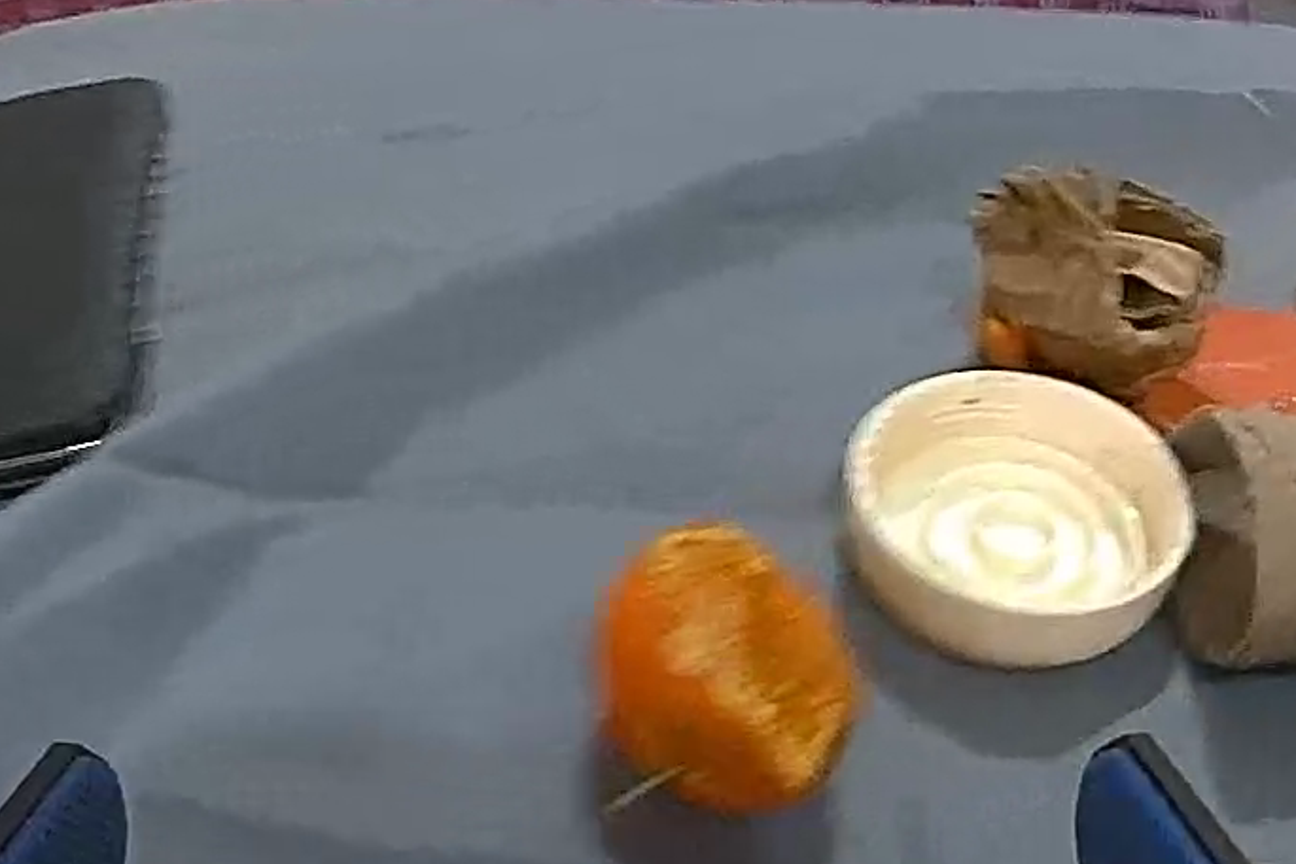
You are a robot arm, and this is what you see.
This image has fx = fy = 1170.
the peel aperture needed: 1.4 in
